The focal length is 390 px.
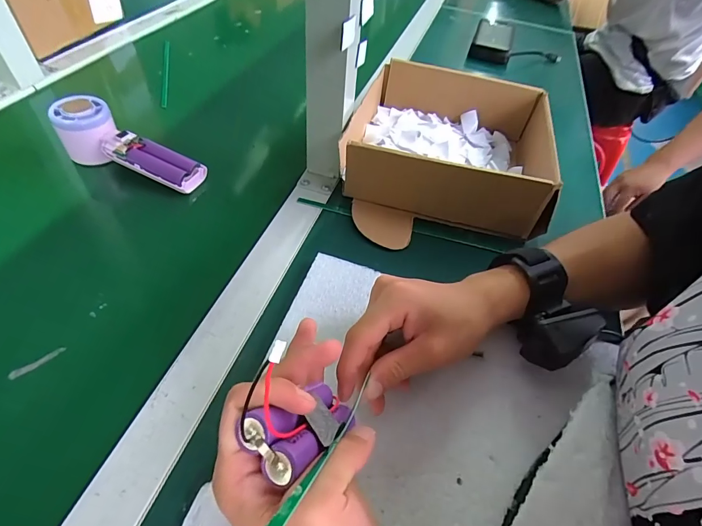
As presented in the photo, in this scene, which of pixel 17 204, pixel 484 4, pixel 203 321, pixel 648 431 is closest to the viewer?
pixel 648 431

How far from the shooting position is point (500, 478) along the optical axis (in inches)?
9.93

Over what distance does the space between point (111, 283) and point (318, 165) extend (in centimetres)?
49.3

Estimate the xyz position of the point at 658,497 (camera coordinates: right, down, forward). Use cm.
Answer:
(15.8, 12.1, 20.1)

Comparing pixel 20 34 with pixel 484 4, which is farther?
pixel 484 4

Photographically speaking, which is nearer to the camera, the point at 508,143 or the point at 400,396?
the point at 400,396

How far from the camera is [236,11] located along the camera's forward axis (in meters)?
1.255

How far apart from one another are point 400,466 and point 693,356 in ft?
0.573

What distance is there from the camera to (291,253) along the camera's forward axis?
37.2 cm

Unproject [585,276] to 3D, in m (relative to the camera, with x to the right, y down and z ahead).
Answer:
(0.189, 0.011, 0.314)

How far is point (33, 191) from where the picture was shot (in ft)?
1.898

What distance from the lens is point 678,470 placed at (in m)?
0.194

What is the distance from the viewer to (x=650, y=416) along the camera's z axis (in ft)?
0.696

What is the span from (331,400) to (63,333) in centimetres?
61.4

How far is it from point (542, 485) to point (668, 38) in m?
1.282

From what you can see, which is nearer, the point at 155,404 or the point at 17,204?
the point at 155,404

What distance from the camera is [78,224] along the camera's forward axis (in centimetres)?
64.7

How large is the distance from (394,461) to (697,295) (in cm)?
19.6

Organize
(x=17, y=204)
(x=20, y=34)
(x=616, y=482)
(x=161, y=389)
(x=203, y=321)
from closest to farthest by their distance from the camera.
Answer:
(x=616, y=482) < (x=161, y=389) < (x=203, y=321) < (x=20, y=34) < (x=17, y=204)

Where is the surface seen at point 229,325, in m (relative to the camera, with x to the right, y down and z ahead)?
(-0.099, 0.051, 0.318)

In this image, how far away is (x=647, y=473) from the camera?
208 mm

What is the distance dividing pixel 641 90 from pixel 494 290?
1.187 metres

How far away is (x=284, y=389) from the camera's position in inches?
7.11
